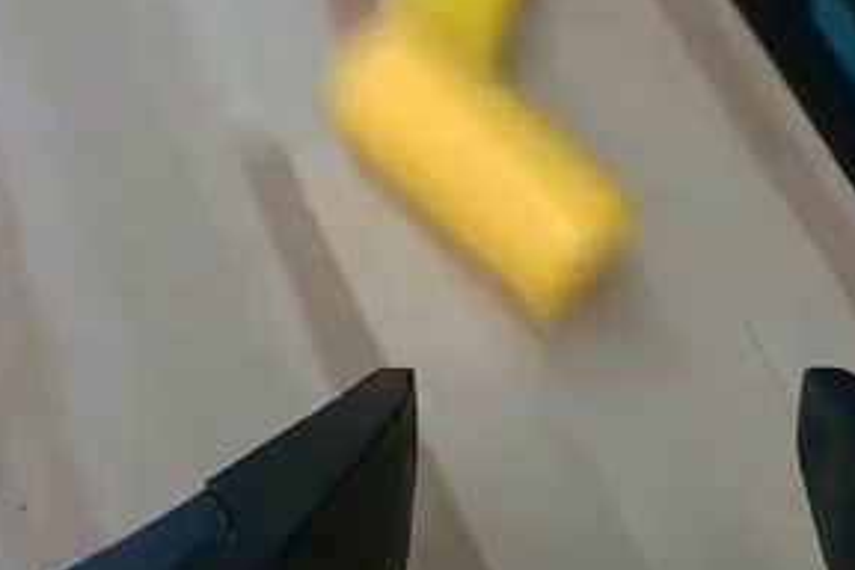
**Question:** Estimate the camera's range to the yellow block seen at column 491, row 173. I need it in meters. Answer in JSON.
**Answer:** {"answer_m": 0.179}

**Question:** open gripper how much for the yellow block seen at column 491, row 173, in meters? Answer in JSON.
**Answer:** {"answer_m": 0.029}

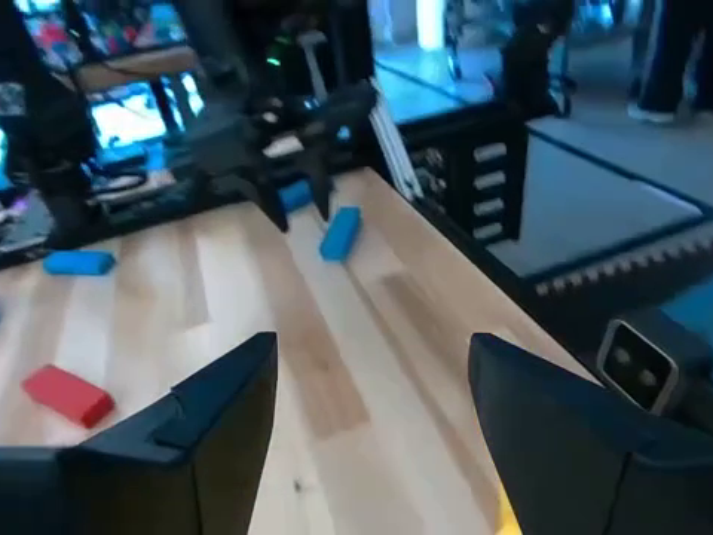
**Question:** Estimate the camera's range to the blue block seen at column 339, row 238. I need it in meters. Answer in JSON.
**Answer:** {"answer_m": 0.468}

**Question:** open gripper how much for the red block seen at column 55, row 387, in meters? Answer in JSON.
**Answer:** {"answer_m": 0.026}

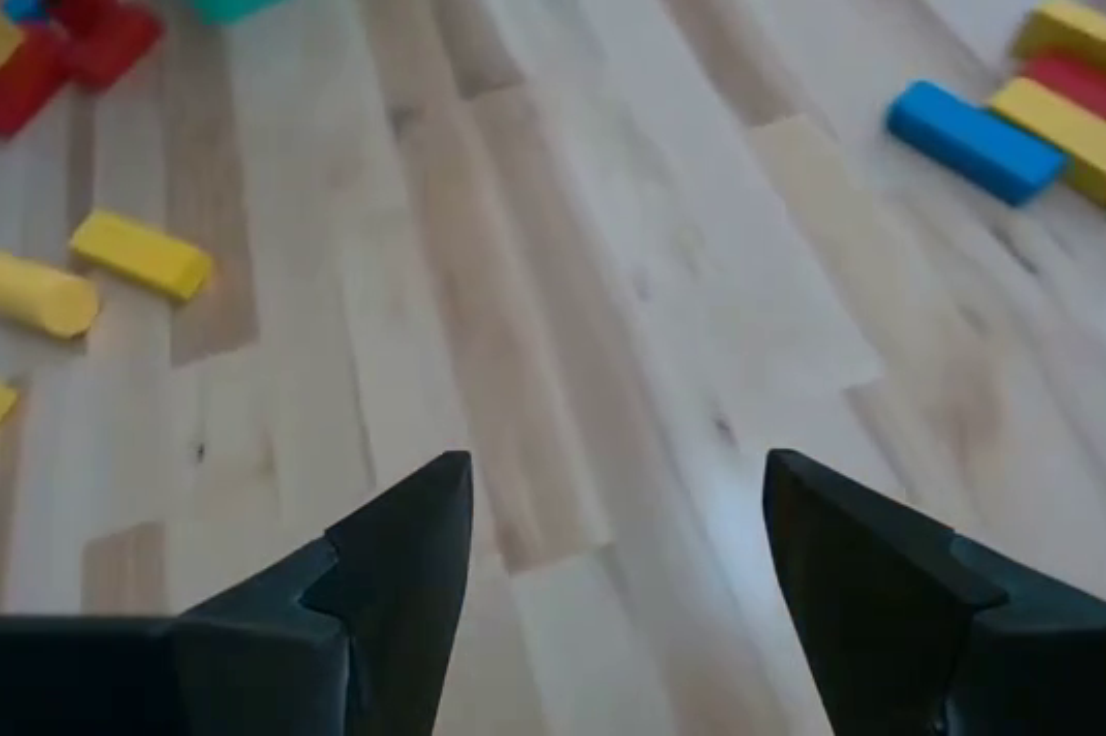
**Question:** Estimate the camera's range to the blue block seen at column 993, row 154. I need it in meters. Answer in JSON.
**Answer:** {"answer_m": 0.304}

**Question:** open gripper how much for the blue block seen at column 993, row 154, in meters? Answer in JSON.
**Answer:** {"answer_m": 0.030}

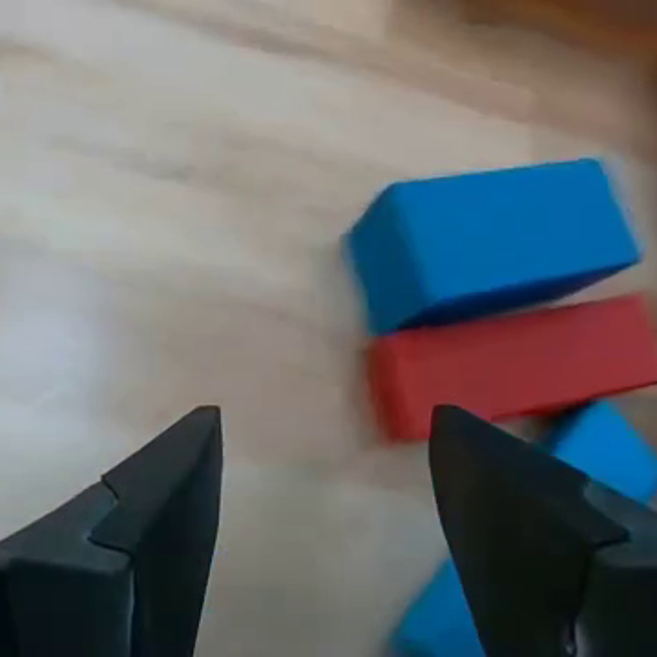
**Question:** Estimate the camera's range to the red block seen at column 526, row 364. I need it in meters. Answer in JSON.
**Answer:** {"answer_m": 0.141}

